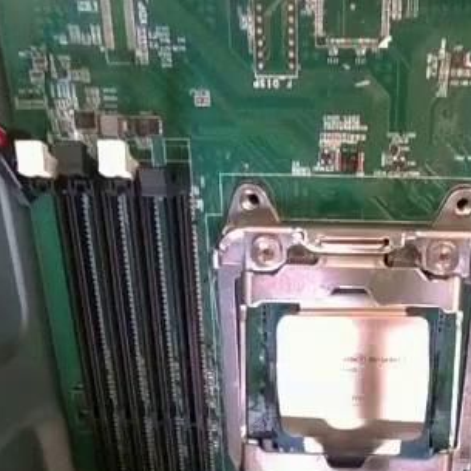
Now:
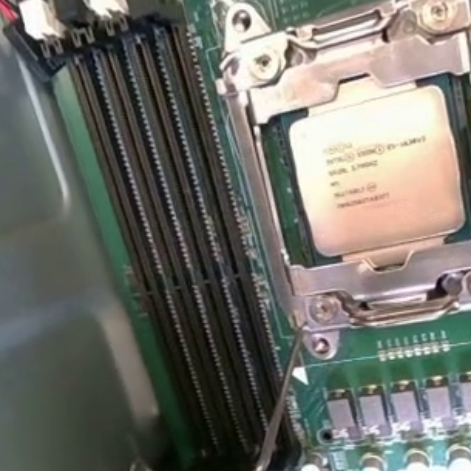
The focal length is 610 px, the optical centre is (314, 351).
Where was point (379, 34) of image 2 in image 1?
[382, 257]
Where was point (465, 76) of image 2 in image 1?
[452, 315]
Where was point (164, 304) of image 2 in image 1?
[110, 427]
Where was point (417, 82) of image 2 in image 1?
[408, 309]
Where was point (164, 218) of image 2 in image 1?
[127, 352]
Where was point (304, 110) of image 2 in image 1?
[296, 306]
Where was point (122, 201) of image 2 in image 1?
[86, 331]
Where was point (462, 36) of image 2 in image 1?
[457, 280]
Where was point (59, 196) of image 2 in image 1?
[18, 318]
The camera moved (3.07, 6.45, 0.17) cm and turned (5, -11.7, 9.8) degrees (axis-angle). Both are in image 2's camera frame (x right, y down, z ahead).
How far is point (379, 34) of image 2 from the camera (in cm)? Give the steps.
In image 1: (382, 257)
Lens distortion: small
With the camera's turn undone = (382, 257) rotated by (-5, 11.7, -9.8) degrees = (498, 287)
Parallax in y = 287 - 34 = 253 px
Pixels from centre = 287 - 351 = -64 px
Depth = (focal length * move down - pixels from centre * move ahead) / parallax = (610 * 6.45 - (-64) * 0.17) / 253 = (3934.5 - (-10.88)) / 253 = 3945.38 / 253 = 15.6 cm
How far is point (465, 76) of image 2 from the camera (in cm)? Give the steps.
In image 1: (452, 315)
Lens distortion: small
With the camera's turn undone = (452, 315) rotated by (-5, 11.7, -9.8) degrees = (586, 332)
Parallax in y = 332 - 76 = 256 px
Pixels from centre = 332 - 351 = -19 px
Depth = (focal length * move down - pixels from centre * move ahead) / parallax = (610 * 6.45 - (-19) * 0.17) / 256 = (3934.5 - (-3.23)) / 256 = 3937.73 / 256 = 15.4 cm
